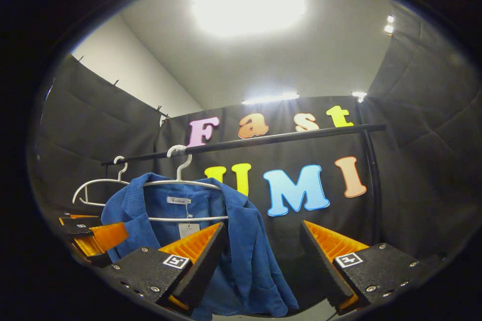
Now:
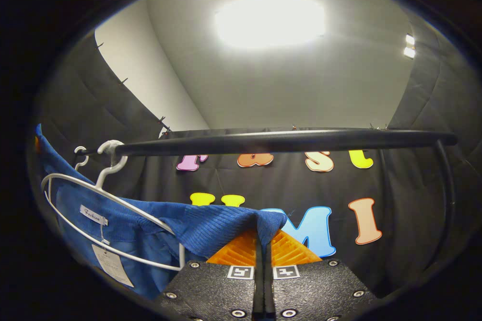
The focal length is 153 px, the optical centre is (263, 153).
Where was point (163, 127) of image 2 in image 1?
[162, 115]
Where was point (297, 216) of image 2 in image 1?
[294, 174]
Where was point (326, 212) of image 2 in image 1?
[317, 169]
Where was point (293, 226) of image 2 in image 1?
[293, 183]
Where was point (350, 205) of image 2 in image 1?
[336, 162]
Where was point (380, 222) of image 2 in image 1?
[364, 177]
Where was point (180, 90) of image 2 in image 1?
[166, 77]
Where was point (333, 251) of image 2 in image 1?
[327, 203]
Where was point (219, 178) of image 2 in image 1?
[226, 153]
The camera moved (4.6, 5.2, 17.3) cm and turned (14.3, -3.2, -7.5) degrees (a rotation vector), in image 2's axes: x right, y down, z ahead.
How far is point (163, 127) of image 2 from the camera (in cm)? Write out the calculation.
In image 1: (162, 115)
Lens distortion: too large to triangulate
Depth ≈ 122.0 cm
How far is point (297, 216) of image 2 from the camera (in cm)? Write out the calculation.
In image 1: (294, 174)
Lens distortion: too large to triangulate
Depth ≈ 64.5 cm
